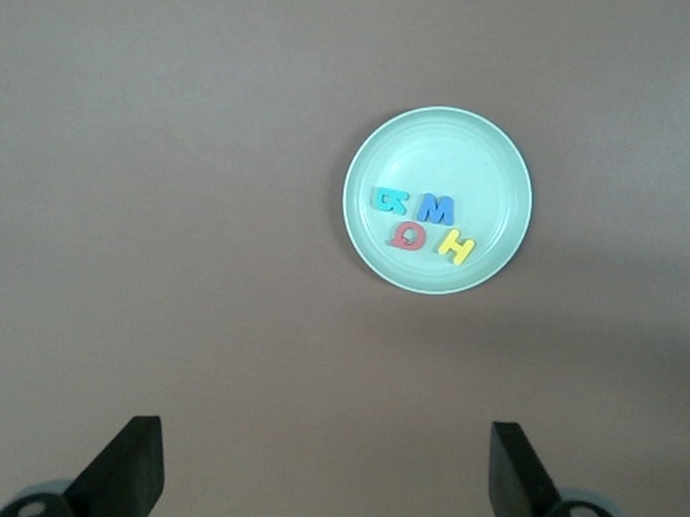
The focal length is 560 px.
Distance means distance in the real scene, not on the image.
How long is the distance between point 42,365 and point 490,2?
65.5 centimetres

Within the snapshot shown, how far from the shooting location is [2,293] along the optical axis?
25.86 inches

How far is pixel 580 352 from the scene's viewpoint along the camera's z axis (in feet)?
2.081

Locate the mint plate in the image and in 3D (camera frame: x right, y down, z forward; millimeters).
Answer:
[436, 147], at (99, -121, 597)

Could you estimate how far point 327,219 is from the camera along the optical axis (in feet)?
2.042

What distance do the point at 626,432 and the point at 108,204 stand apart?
0.654 metres

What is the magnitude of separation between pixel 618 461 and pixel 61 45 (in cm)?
79.3

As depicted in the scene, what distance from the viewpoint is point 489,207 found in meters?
0.604

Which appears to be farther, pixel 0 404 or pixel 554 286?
pixel 0 404

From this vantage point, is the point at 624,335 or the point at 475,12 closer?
the point at 475,12

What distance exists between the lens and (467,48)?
0.582 meters

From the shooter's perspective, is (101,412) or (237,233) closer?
(237,233)

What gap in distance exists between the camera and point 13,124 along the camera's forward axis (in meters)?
0.621

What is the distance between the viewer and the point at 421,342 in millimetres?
642

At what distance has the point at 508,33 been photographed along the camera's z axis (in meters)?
0.577

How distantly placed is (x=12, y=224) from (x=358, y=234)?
0.396 meters

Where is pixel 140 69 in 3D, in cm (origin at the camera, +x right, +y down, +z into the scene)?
(-22.3, -20.6, 60.4)

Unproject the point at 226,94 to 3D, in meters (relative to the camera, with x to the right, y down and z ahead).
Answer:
(-0.129, -0.179, 0.604)
